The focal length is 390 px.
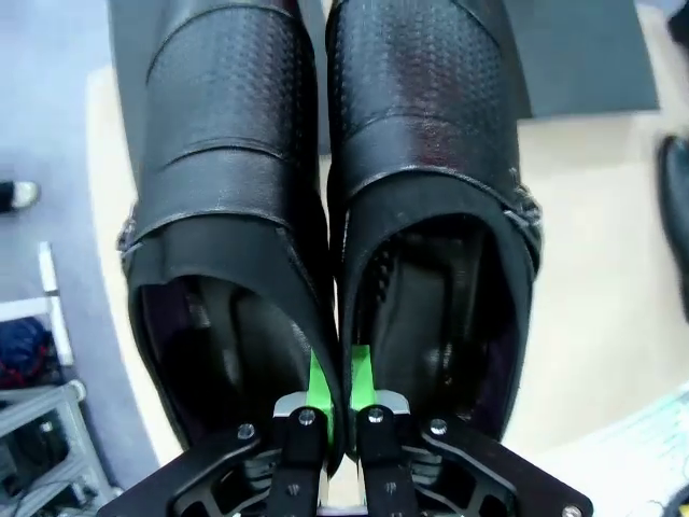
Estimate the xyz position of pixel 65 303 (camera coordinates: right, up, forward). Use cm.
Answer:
(-114.1, -15.8, 131.0)

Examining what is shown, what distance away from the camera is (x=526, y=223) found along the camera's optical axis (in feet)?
0.384

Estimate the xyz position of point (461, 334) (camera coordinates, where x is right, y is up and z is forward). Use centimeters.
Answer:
(4.6, -2.8, 14.8)

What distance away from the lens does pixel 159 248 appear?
0.108 meters

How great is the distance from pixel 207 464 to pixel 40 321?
1720 millimetres

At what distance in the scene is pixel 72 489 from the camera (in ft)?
3.621

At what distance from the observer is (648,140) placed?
0.402 meters

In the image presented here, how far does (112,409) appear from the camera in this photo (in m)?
1.320

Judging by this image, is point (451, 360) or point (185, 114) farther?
point (451, 360)

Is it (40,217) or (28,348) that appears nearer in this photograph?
(28,348)

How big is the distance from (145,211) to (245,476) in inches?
3.41

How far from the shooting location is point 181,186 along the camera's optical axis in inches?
4.52

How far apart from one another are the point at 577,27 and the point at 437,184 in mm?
384

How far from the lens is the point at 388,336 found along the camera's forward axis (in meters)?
0.149

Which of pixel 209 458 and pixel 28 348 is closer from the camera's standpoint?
pixel 209 458

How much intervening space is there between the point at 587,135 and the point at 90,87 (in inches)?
25.21

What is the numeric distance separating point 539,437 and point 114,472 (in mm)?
1693

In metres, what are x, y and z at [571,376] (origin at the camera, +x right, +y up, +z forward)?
(0.276, -0.136, 0.406)

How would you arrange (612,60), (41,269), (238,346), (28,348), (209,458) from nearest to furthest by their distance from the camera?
(209,458) < (238,346) < (612,60) < (28,348) < (41,269)

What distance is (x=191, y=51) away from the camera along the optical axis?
0.130 metres

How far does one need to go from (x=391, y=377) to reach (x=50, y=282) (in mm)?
1678

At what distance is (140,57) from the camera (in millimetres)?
313

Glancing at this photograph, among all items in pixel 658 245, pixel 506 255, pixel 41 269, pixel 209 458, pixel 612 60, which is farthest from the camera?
pixel 41 269
